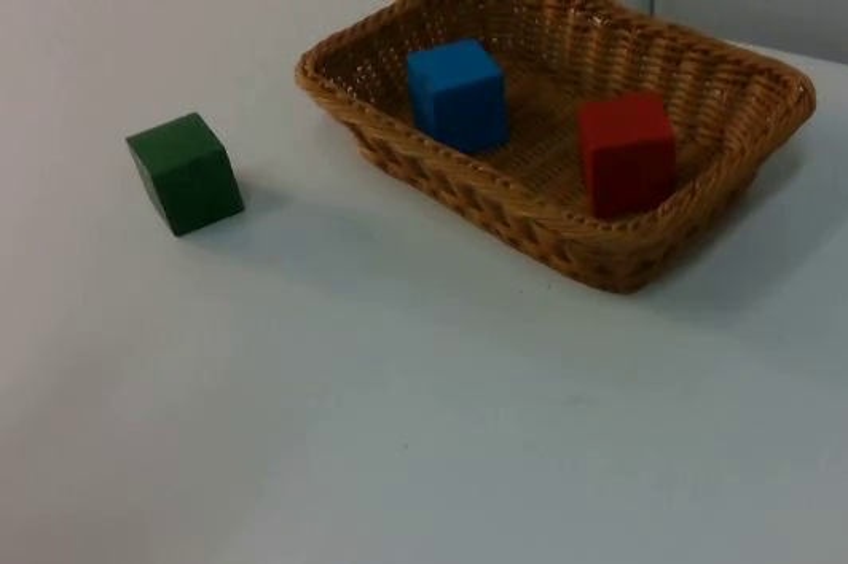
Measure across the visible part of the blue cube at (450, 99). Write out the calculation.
Actual size ≈ 6.2 cm
Edge pixels: (413, 106), (504, 90)
Size in the image = √((504 - 413)² + (106 - 90)²) = 92 px
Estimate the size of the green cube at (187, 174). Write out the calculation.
Actual size ≈ 6.6 cm
Edge pixels: (166, 122), (207, 223)
Size in the image = √((207 - 166)² + (223 - 122)²) = 109 px
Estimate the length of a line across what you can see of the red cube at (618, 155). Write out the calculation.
Actual size ≈ 5.3 cm
Edge pixels: (583, 162), (675, 145)
Size in the image = √((675 - 583)² + (162 - 145)²) = 94 px
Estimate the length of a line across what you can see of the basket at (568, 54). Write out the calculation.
Actual size ≈ 28.9 cm
Edge pixels: (323, 41), (738, 193)
Size in the image = √((738 - 323)² + (193 - 41)²) = 442 px
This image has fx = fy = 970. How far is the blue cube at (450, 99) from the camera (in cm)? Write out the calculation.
Depth = focal length · actual size / size in the image = 970 · 6.2 / 92 = 65.4 cm
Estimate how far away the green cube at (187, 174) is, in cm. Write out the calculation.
Depth = focal length · actual size / size in the image = 970 · 6.6 / 109 = 58.7 cm
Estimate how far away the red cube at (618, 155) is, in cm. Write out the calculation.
Depth = focal length · actual size / size in the image = 970 · 5.3 / 94 = 54.7 cm
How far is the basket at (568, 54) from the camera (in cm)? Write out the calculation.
Depth = focal length · actual size / size in the image = 970 · 28.9 / 442 = 63.4 cm
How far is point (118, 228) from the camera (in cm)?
63.4
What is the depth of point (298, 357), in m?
0.547
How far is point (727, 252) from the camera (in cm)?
58.0
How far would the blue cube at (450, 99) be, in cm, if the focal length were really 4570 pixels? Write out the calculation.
Depth = focal length · actual size / size in the image = 4570 · 6.2 / 92 = 308.0 cm
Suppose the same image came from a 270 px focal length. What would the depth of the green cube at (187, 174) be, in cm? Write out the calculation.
Depth = focal length · actual size / size in the image = 270 · 6.6 / 109 = 16.3 cm
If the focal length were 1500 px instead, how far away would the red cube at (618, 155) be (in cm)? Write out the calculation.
Depth = focal length · actual size / size in the image = 1500 · 5.3 / 94 = 84.6 cm
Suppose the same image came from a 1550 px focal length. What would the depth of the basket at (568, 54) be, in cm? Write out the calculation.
Depth = focal length · actual size / size in the image = 1550 · 28.9 / 442 = 101.3 cm
